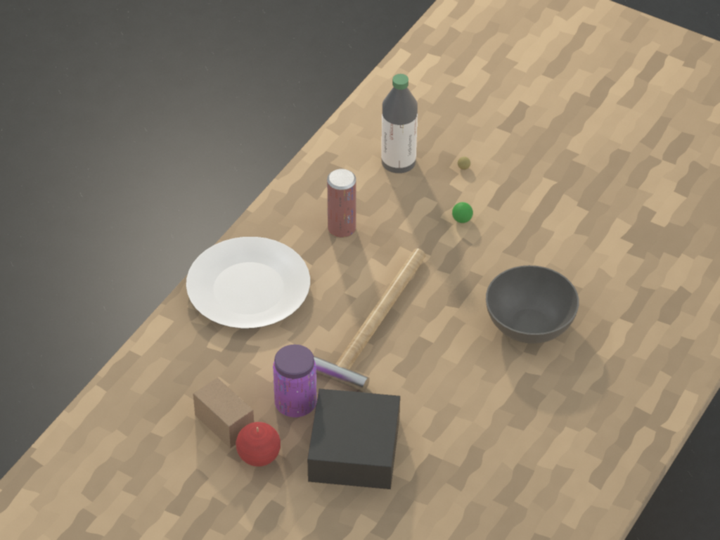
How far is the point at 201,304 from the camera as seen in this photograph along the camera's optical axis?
3.523 metres

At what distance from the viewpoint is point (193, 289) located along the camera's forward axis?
3546 mm

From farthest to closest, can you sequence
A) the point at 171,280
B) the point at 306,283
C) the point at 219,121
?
the point at 219,121, the point at 171,280, the point at 306,283

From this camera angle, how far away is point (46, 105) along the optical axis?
4827 mm

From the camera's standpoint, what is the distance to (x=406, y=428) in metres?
3.354

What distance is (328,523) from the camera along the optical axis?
3220mm

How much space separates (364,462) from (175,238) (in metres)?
1.420

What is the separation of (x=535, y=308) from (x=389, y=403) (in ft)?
1.251

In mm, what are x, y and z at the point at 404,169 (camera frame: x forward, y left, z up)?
(3771, -86, 192)

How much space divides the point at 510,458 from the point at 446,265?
0.454 metres

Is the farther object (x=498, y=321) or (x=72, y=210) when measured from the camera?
(x=72, y=210)

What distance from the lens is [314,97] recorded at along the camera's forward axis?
4.849 meters

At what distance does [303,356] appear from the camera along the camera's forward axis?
3.308m

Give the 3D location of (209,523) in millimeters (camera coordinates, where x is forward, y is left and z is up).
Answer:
(3219, 247, -415)

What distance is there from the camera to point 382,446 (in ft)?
10.658

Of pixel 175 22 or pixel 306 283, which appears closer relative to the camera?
pixel 306 283

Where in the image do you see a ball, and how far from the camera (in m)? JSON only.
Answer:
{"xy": [462, 212], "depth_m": 3.657}

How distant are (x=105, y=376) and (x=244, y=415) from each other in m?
0.290
